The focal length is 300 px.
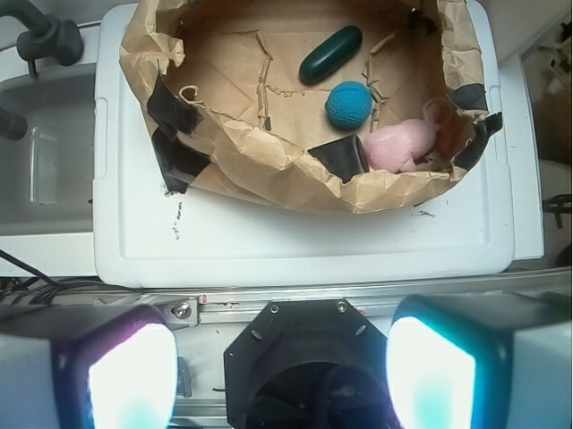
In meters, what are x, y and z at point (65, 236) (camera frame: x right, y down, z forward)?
(-0.215, 0.018, 0.296)

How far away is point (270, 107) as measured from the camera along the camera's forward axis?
0.286 metres

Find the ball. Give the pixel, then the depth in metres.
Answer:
(349, 104), 0.255 metres

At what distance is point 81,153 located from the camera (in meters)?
0.305

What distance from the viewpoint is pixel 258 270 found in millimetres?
277

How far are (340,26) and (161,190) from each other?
240mm

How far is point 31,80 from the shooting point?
0.308 metres

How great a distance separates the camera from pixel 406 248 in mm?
276

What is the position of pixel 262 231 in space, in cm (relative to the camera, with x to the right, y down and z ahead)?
(-0.9, 1.2, 27.9)

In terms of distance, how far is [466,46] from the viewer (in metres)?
0.183

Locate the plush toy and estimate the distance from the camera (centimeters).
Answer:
(402, 146), 25.0 centimeters

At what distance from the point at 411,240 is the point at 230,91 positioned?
226 mm

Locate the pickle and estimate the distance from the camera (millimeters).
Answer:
(330, 55), 270 millimeters

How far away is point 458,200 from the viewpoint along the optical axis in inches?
10.91

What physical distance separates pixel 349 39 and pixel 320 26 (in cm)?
3.9

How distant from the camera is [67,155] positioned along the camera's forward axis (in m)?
0.305

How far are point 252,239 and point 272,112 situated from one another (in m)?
0.125
